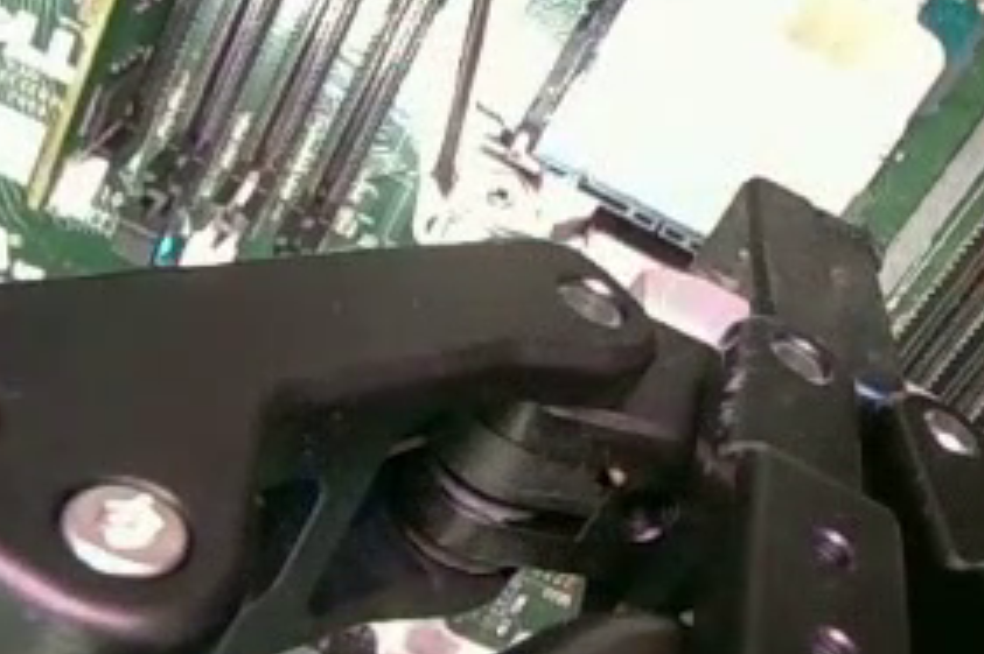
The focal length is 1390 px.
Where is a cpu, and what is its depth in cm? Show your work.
Location: (782, 36)
Edge pixels: (627, 1), (880, 163)
Size in the image = √((880 - 627)² + (163 - 1)²) = 300 px
Actual size ≈ 4.3 cm
Depth = focal length × actual size / size in the image = 1390 × 4.3 / 300 = 19.9 cm
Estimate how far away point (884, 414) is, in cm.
13.4
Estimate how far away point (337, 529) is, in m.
0.10
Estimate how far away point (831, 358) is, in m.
0.13
